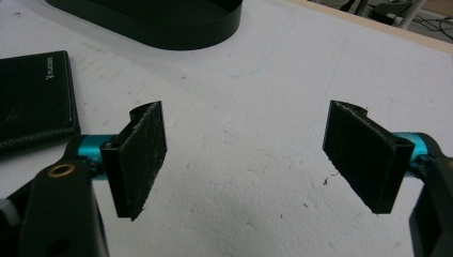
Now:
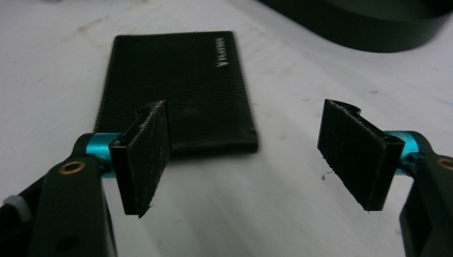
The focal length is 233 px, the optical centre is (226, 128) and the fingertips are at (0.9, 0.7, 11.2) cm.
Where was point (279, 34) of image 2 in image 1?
[112, 48]
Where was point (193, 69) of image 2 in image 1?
[22, 84]
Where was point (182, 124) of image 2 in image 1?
[4, 129]
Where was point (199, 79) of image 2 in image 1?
[26, 92]
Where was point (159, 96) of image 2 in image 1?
out of view
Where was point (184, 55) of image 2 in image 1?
[13, 74]
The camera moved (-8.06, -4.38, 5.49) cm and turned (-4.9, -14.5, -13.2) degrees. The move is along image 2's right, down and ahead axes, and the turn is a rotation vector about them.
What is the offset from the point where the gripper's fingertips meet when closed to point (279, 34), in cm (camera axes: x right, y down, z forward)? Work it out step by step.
Same point in image 1: (112, 48)
Lens distortion: small
Corrected for the turn = (112, 48) rotated by (4.9, 14.5, 13.2) degrees = (197, 15)
Disparity in x = 197 - 279 = -82 px
Pixels from centre = 197 - 226 = -29 px
Depth = (focal length · move right - pixels from centre · move ahead) / disparity = (233 · (-8.06) - (-29) · 5.49) / (-82) = (-1877.98 - (-159.21)) / (-82) = -1718.77 / (-82) = 21.0 cm
Right of the camera = (x - centre x) · depth / focal length = (279 - 226) · 21.0 / 233 = 4.8 cm
Down from the camera = (y - centre y) · depth / focal length = (34 - 128) · 21.0 / 233 = -8.5 cm
Offset = (right, down, depth) - fingertips = (4.8, -8.5, 21.0) - (0.9, 0.7, 11.2) = (3.9, -9.2, 9.8) cm
Would closing now pinch that exact spot? no
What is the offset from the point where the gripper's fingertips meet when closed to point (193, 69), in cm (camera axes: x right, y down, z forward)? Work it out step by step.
Same point in image 1: (22, 84)
Lens distortion: small
Corrected for the turn = (22, 84) rotated by (4.9, 14.5, 13.2) degrees = (119, 38)
Disparity in x = 119 - 193 = -74 px
Pixels from centre = 119 - 226 = -107 px
Depth = (focal length · move right - pixels from centre · move ahead) / disparity = (233 · (-8.06) - (-107) · 5.49) / (-74) = (-1877.98 - (-587.43)) / (-74) = -1290.55 / (-74) = 17.4 cm
Right of the camera = (x - centre x) · depth / focal length = (193 - 226) · 17.4 / 233 = -2.5 cm
Down from the camera = (y - centre y) · depth / focal length = (69 - 128) · 17.4 / 233 = -4.4 cm
Offset = (right, down, depth) - fingertips = (-2.5, -4.4, 17.4) - (0.9, 0.7, 11.2) = (-3.4, -5.1, 6.2) cm
Would closing now pinch that exact spot? no
